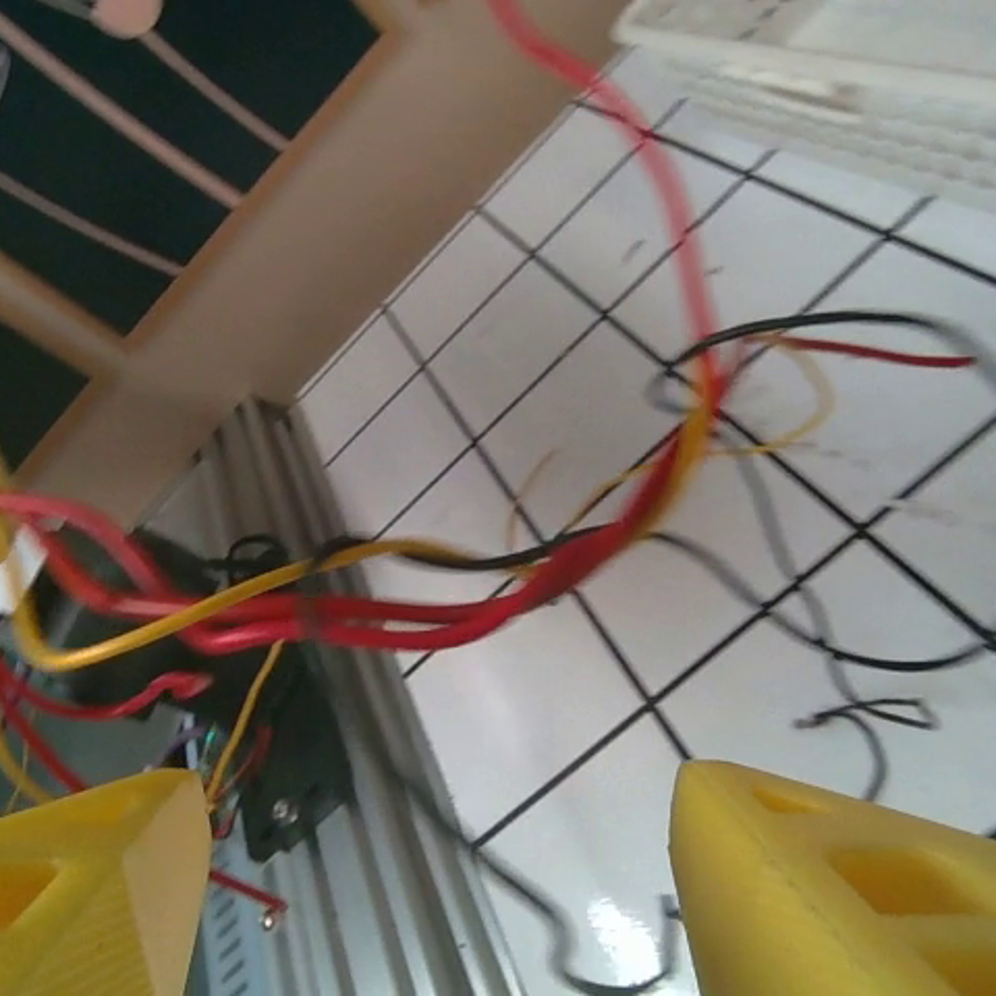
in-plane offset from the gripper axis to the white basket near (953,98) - Right: 16.4cm / up: 7.3cm
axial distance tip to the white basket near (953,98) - 21.7cm
